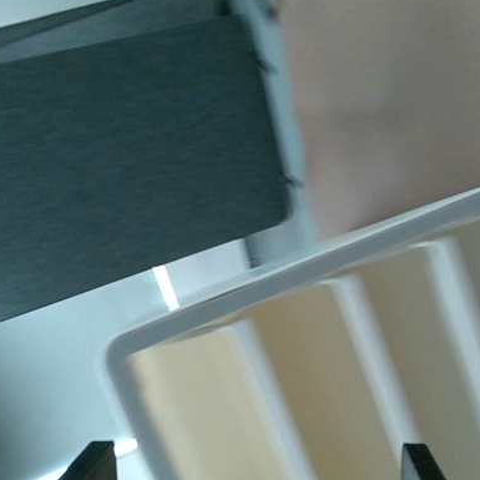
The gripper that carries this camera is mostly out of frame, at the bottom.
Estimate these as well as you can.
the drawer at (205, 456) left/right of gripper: left
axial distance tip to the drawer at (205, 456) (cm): 8.6
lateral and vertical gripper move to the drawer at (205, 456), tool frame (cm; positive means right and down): (-3.4, 3.5)
